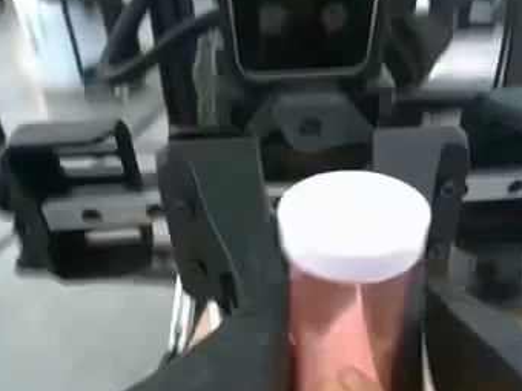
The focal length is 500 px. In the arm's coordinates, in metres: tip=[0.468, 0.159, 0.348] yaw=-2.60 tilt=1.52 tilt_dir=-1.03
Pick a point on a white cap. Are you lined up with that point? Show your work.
White cap: at (355, 216)
Spot straight below the gripper: (361, 304)
Error right in the picture ≈ -0.002 m
Error up in the picture ≈ -0.008 m, after correcting for the viewing angle (in raw pixels, the point is above the landing spot)
Picture right, in the arm's axes = (cos(yaw), sin(yaw)) = (cos(-2.60), sin(-2.60)) = (-0.857, -0.516)
Picture up, in the arm's axes = (-sin(yaw), cos(yaw)) = (0.516, -0.857)
Move = error right × picture right + error up × picture up = -0.002 × (-0.857, -0.516) + (-0.008) × (0.516, -0.857) = (-0.002, 0.008) m
New position = tip + move = (0.468, 0.159) + (-0.002, 0.008) = (0.466, 0.167) m
Distance to move = √((-0.002)² + 0.008²) = 0.008 m
Lined up (within 0.02 m)? 0.008 < 0.02, so yes
